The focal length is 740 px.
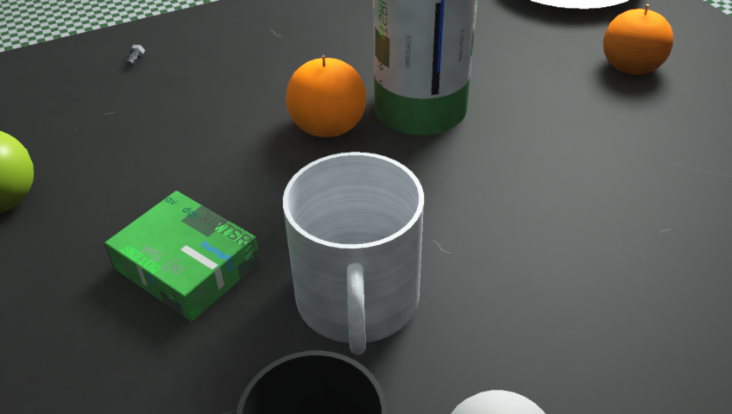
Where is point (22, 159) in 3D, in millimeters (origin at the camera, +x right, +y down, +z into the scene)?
(-273, -37, 586)

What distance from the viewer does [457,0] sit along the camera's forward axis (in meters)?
0.585

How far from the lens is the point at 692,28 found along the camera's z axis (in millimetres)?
796

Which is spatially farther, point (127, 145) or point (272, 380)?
point (127, 145)

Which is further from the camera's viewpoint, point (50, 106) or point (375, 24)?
point (50, 106)

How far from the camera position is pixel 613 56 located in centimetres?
71.4

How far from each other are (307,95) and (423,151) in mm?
113

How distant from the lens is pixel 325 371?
0.405 m

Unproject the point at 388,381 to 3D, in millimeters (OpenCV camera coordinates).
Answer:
(15, 114, 482)

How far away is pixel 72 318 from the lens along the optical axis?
525 millimetres

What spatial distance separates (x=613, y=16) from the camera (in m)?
0.817

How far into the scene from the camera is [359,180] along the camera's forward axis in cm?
51.8

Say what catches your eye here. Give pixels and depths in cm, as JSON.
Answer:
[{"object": "box", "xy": [183, 254], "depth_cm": 52.9}, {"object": "mug", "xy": [354, 216], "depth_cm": 54.3}]

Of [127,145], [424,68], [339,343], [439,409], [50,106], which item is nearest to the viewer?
[439,409]

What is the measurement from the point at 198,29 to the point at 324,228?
1.238 ft

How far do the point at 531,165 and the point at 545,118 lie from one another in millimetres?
70

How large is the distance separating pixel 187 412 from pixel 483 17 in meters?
0.548

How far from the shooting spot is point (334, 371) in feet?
1.323
